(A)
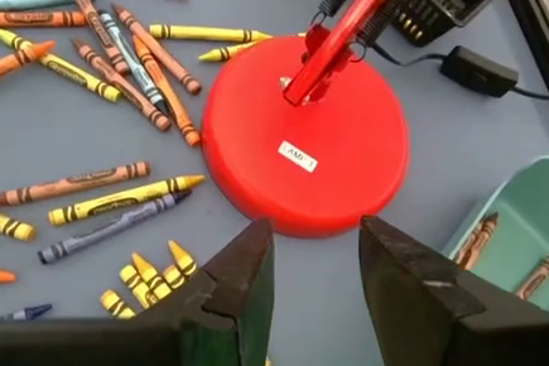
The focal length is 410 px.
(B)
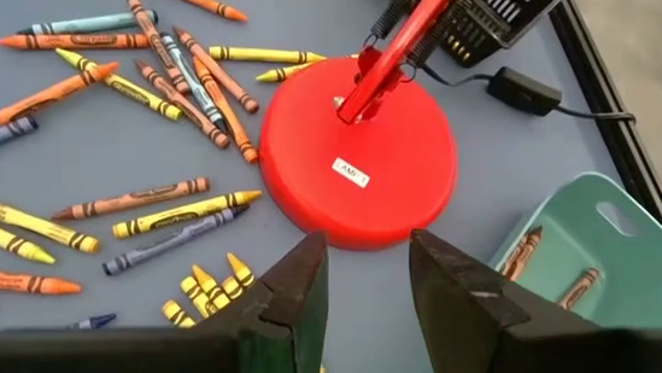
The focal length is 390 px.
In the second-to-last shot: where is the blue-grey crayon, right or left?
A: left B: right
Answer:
A
